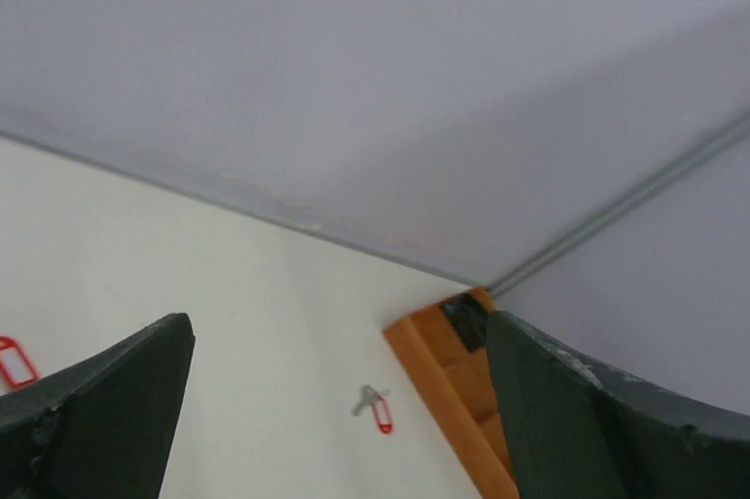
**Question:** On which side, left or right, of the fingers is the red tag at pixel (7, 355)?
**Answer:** left

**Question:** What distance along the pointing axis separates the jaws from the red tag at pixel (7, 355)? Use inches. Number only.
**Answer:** 4.2

